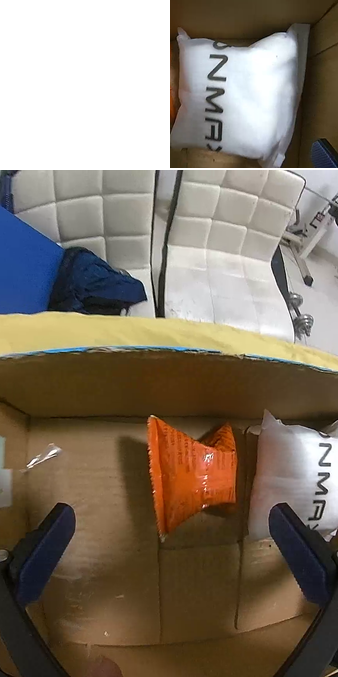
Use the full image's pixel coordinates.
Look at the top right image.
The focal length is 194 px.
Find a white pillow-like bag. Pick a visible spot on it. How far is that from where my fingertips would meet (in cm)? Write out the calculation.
Where the fingertips would meet: at (231, 137), depth ≈ 12.9 cm
White pillow-like bag: at (239, 92), depth ≈ 12.6 cm
Forward = object depth − fingertip depth = 12.6 − 12.9 = -0.3 cm
Right of the fingertips ≈ 0.5 cm
Down from the fingertips ≈ -3.1 cm
Straight-line distance = √(forward² + right² + down²) = √((-0.3)² + 0.5² + (-3.1)²) = 3.2 cm
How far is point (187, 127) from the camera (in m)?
0.14
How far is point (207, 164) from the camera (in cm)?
18.5
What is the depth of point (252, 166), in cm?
18.2
